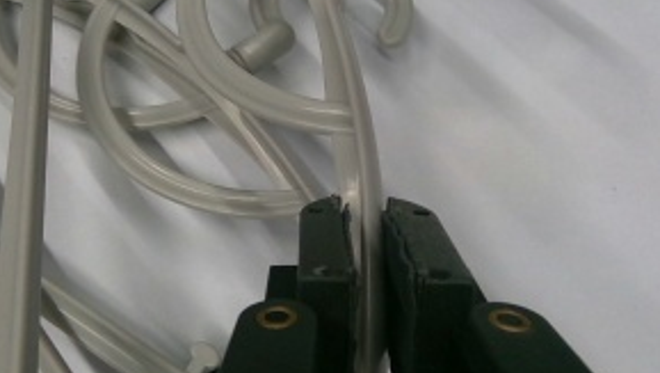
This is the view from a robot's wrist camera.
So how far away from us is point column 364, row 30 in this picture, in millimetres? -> Approx. 220 mm
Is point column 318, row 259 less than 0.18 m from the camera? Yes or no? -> Yes
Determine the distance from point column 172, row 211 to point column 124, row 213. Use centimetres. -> Approx. 1.7 cm
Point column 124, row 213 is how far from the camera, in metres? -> Approx. 0.179 m
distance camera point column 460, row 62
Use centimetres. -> Approx. 21.5 cm
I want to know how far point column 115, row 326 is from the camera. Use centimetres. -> Approx. 15.9 cm
